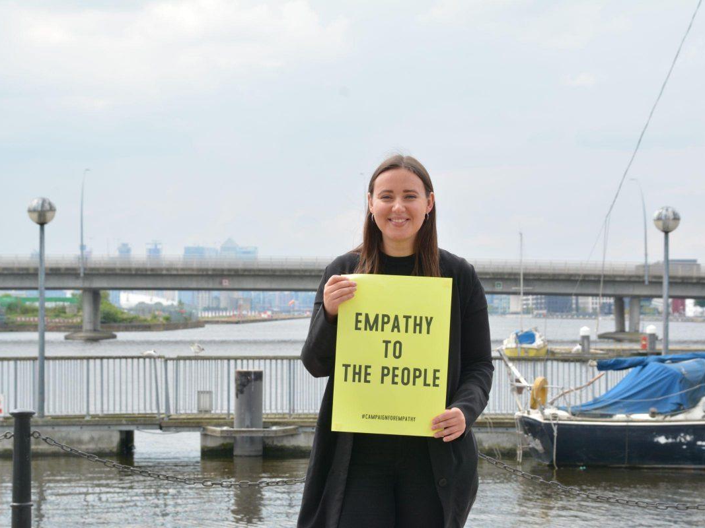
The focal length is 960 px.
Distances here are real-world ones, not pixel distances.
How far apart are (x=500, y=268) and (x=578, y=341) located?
303 inches

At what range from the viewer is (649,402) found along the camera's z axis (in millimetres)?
16299

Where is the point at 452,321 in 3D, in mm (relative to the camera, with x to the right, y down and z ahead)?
(378, 219, 3654)

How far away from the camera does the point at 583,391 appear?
25.5m

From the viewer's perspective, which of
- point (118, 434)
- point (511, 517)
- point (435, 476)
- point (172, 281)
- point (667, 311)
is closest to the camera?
point (435, 476)

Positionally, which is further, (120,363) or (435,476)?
(120,363)

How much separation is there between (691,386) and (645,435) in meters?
1.19

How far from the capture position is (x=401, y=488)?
3463mm

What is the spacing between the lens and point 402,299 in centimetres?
362

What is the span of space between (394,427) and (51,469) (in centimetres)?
1325

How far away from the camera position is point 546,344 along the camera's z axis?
4616 cm

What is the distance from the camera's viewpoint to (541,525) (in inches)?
445

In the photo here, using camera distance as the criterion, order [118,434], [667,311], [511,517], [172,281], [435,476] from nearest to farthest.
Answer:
[435,476] < [511,517] < [118,434] < [667,311] < [172,281]

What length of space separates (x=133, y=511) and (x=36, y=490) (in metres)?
2.38

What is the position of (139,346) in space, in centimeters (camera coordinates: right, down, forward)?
(-1302, 502, 5881)

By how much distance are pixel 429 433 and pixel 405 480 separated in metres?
0.19

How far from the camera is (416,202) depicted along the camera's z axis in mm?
3563

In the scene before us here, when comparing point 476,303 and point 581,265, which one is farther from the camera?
point 581,265

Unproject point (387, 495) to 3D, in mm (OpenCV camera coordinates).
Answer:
(125, 832, 3451)

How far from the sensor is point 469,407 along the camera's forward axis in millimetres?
3541

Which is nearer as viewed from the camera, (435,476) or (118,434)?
(435,476)

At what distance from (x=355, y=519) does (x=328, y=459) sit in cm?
26

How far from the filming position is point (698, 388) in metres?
16.2
